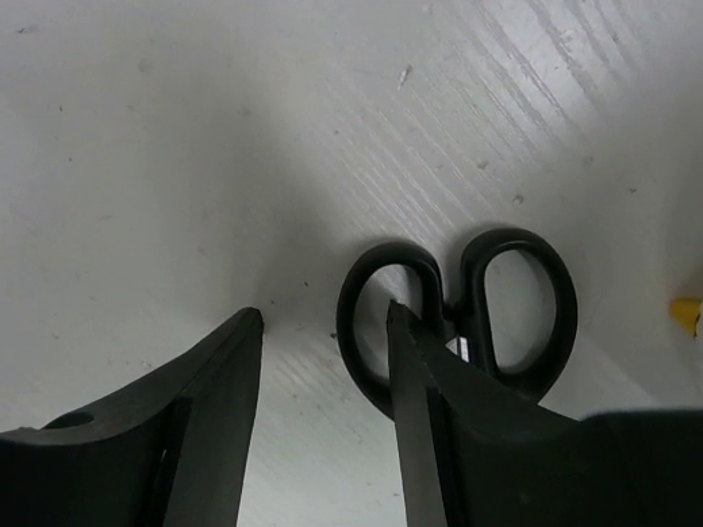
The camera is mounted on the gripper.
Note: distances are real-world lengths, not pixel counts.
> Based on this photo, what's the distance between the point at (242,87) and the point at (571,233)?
Looks like 9.2 centimetres.
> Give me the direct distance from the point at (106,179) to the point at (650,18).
I'd say 13.9 centimetres.
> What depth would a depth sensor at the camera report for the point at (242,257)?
I'd estimate 14.4 centimetres.
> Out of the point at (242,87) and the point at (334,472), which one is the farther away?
That's the point at (334,472).
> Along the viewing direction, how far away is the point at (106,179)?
I'd say 13.6 centimetres.
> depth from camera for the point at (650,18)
12.2 centimetres or so.
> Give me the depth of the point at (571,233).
Roughly 14.1 centimetres from the viewpoint.
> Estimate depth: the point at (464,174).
13.6 centimetres, roughly.
